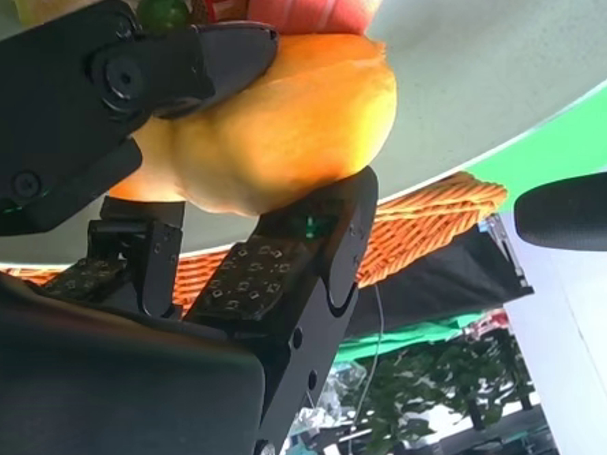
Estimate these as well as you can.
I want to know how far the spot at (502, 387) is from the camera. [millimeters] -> 4535mm
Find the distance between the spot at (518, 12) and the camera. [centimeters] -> 19.3cm
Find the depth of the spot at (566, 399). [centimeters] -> 248.9cm
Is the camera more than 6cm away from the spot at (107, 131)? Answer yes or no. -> yes
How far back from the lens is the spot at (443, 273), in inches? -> 42.5in
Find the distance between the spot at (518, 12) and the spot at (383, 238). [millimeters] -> 223mm
